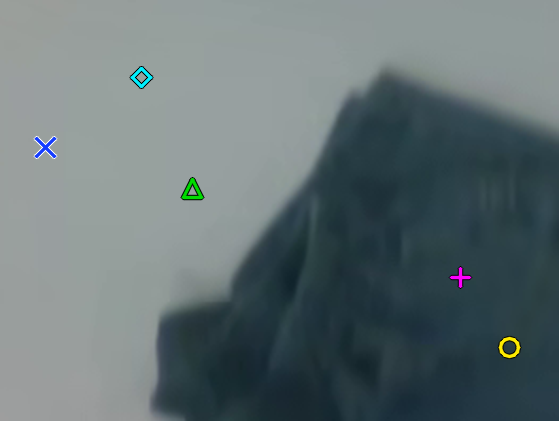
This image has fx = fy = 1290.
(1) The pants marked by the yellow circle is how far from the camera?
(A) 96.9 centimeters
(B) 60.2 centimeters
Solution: B
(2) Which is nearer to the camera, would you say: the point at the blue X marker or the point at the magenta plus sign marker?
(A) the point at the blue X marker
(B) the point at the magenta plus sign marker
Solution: B
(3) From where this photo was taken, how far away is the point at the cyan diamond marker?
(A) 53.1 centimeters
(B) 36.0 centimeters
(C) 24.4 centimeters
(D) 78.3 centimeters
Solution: D
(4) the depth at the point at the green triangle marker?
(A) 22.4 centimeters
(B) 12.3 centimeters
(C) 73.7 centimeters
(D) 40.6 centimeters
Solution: C
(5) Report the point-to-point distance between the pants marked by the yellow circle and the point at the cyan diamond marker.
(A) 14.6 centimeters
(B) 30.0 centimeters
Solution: B
